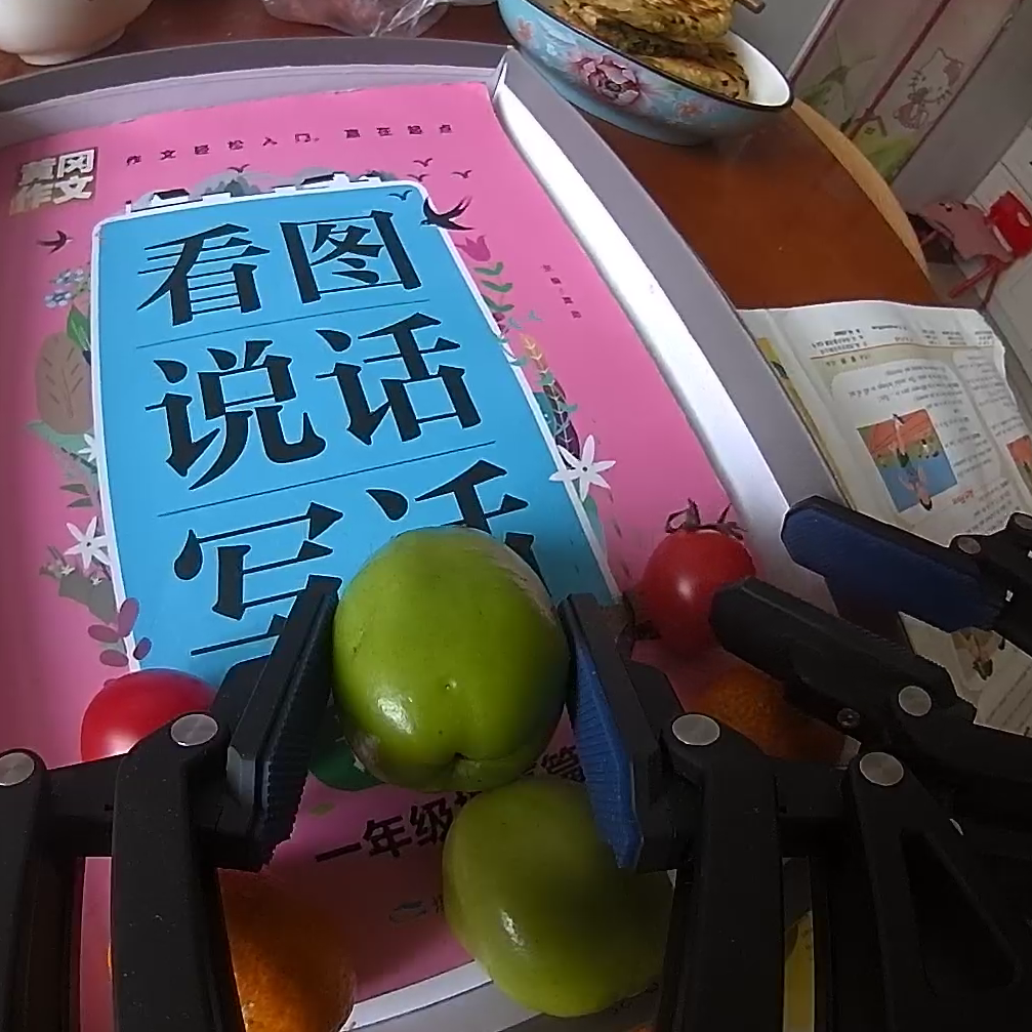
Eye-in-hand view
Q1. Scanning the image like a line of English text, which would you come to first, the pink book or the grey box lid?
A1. The pink book.

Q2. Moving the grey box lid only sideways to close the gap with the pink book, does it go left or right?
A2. Left.

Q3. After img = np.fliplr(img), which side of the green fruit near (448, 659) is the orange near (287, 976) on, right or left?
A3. Right.

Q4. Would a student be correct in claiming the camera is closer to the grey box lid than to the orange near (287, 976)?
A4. No.

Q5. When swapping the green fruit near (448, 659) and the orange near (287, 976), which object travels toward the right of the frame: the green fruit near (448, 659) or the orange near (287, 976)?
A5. The orange.

